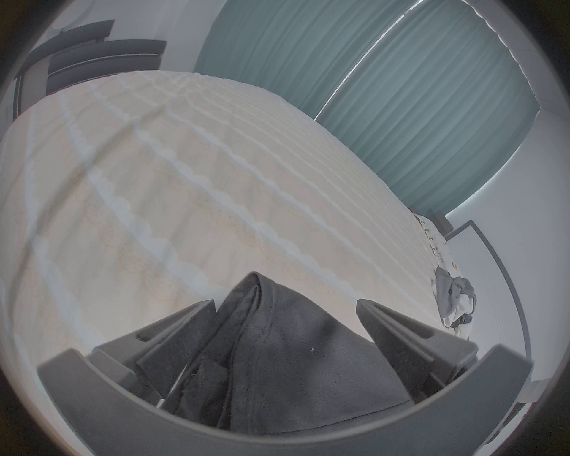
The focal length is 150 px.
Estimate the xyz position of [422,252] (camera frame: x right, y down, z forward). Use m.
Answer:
(0.636, 0.109, 0.558)

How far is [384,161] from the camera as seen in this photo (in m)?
1.216

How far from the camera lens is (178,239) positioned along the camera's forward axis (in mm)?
103

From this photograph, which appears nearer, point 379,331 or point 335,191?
point 379,331

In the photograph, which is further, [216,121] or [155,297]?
[216,121]

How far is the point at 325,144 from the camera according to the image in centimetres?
57.0

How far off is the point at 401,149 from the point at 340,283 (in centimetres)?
156.9

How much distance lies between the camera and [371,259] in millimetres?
238

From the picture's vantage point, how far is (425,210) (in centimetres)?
131.1

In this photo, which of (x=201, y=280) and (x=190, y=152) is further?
(x=190, y=152)

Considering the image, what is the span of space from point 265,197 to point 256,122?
0.255 meters

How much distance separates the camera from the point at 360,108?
3.378 feet

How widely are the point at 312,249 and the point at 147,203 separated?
169 millimetres

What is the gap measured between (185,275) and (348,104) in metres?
1.582

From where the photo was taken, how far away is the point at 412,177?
1186 millimetres

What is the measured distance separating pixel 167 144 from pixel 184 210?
0.103 meters

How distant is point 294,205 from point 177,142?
0.172 m

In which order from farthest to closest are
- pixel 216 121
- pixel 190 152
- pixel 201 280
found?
1. pixel 216 121
2. pixel 190 152
3. pixel 201 280

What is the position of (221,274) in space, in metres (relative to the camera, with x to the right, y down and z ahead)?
(-0.047, 0.034, 0.108)

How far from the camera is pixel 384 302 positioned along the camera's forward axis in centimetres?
19.3

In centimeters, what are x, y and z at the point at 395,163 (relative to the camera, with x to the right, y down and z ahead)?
(103.7, -61.1, 118.5)

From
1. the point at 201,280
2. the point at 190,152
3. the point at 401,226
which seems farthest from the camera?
the point at 401,226

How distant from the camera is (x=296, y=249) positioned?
161 mm
